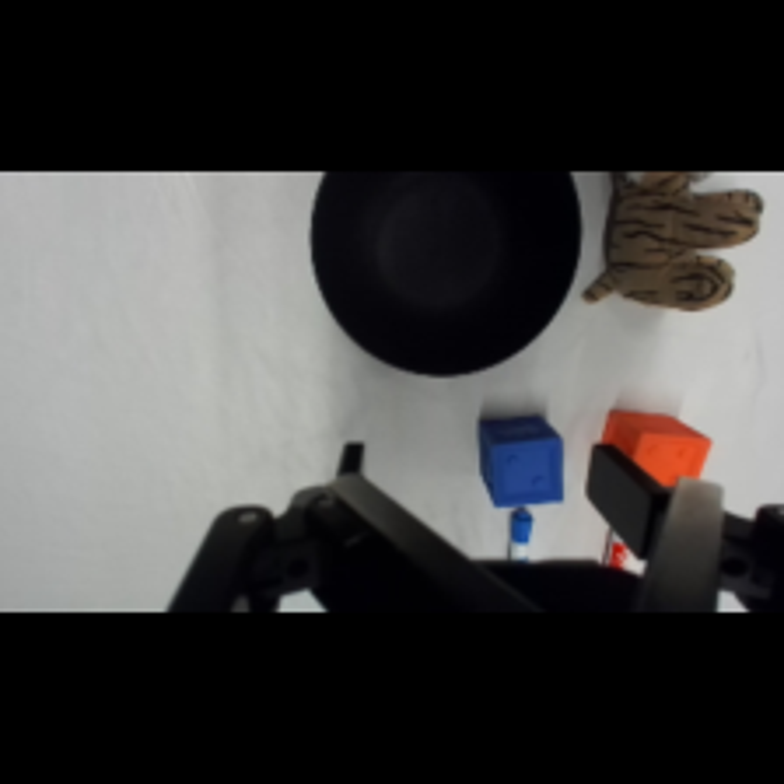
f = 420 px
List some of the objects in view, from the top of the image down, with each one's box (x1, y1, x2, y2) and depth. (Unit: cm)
1. striped plush tiger: [584, 172, 763, 312]; 28.2 cm
2. black bowl: [312, 172, 581, 378]; 33.9 cm
3. orange cube: [602, 410, 710, 486]; 32.9 cm
4. blue cube: [480, 416, 564, 508]; 33.1 cm
5. blue marker: [511, 508, 536, 564]; 38.9 cm

